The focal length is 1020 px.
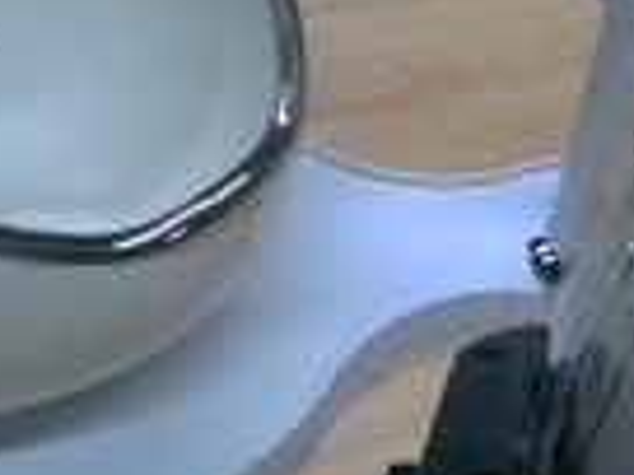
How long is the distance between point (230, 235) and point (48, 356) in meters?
0.037

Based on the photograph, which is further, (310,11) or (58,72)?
(310,11)

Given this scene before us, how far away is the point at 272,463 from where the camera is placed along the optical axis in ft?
0.725

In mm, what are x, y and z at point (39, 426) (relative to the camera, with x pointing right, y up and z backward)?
(-55, -39, -225)

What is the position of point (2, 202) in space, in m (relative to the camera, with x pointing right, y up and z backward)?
(-0.069, 0.007, -0.259)

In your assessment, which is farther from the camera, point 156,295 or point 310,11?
point 310,11

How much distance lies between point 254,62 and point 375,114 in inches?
3.89

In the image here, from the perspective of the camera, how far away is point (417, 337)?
25.2cm

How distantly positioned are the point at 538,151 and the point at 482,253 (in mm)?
67

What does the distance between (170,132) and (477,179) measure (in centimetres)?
8.1

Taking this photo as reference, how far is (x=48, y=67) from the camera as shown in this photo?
0.256 meters

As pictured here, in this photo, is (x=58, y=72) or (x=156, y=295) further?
(x=58, y=72)

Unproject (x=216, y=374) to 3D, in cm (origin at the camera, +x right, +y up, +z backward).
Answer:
(-2.1, -3.1, -23.4)

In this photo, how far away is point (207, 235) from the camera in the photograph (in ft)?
0.628

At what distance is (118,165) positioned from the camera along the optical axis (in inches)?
10.35

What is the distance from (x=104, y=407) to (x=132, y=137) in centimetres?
6.8

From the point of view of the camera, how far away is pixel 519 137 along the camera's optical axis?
320 mm

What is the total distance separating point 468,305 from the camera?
0.828ft

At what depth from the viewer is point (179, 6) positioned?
0.247 meters

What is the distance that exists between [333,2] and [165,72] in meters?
0.129

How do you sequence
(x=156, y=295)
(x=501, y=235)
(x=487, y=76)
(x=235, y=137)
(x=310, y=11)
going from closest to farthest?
1. (x=156, y=295)
2. (x=235, y=137)
3. (x=501, y=235)
4. (x=487, y=76)
5. (x=310, y=11)

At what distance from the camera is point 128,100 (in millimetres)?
259

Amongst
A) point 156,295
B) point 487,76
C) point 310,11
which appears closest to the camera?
point 156,295
